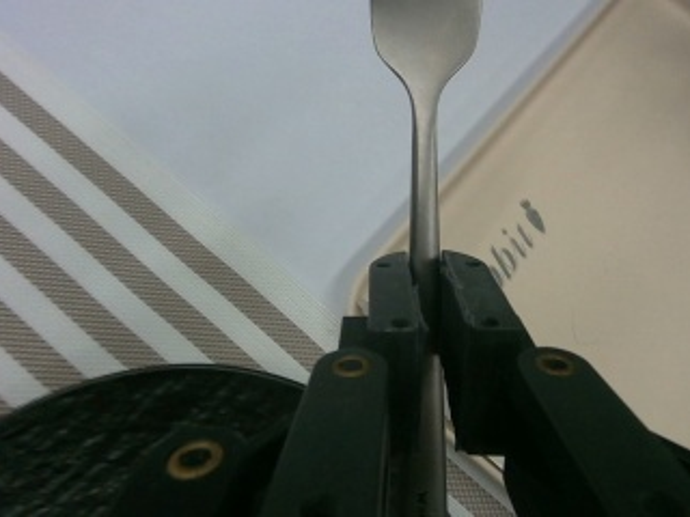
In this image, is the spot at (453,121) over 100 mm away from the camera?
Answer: yes
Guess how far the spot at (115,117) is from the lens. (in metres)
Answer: The camera is 0.234 m from the spot at (115,117).
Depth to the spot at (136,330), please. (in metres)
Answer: That's 0.199 m.
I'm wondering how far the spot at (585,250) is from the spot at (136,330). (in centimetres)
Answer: Straight line: 22.3 cm.
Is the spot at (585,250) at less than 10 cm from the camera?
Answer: no
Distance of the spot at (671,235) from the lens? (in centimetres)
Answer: Maybe 25.8 cm.
